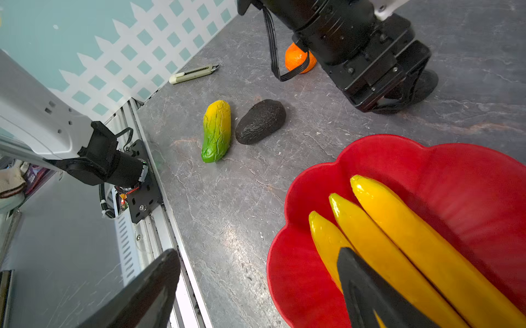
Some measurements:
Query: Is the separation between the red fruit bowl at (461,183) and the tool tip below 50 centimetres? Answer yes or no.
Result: yes
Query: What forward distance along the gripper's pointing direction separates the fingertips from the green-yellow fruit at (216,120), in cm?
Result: 26.6 centimetres
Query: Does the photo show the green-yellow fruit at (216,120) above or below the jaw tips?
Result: above
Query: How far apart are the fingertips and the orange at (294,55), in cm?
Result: 33.1 centimetres
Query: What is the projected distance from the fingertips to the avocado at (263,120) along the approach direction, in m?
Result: 0.225 metres
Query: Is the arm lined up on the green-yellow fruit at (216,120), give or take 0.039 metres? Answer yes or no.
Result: no
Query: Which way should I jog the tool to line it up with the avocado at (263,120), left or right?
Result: right
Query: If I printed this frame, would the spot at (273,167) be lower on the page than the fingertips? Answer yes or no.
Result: no
